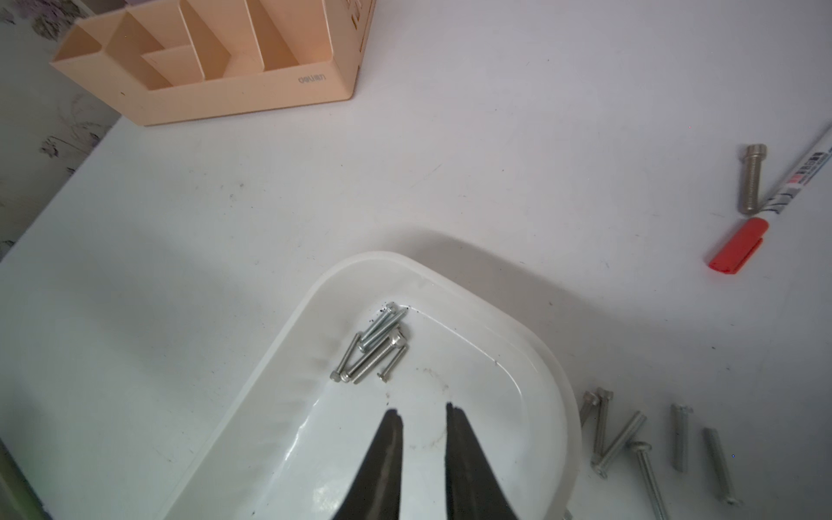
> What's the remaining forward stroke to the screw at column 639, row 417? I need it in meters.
0.05 m
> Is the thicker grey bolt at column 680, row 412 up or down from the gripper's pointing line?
Down
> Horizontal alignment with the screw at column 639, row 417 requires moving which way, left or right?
Right
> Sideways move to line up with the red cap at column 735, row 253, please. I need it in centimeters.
20 cm to the right
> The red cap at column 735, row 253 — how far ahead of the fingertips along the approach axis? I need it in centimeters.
11 cm
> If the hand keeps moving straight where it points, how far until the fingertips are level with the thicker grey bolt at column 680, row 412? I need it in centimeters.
5 cm
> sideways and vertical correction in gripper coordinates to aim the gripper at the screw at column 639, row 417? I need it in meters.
0.13 m to the right, 0.07 m down
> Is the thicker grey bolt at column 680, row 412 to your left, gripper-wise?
No
